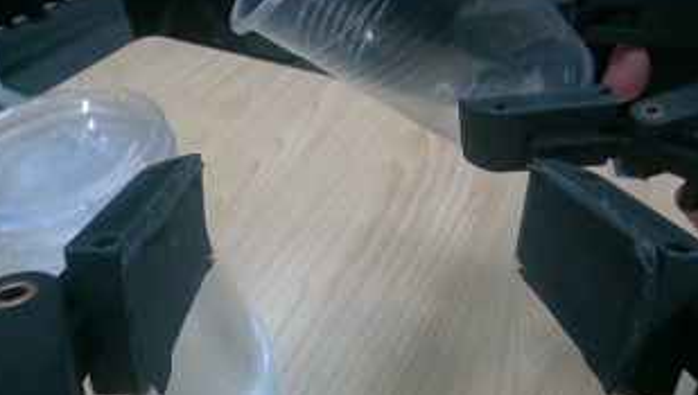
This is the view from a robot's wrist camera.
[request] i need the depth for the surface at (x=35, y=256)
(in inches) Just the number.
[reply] 3.7
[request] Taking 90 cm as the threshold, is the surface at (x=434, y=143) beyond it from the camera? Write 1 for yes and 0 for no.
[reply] 0
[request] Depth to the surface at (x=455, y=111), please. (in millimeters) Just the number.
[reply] 147
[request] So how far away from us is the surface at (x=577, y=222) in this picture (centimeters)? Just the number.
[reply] 8.6
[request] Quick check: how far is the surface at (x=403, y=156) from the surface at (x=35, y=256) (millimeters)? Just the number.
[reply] 315
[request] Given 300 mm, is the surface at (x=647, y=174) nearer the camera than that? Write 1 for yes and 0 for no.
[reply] 1
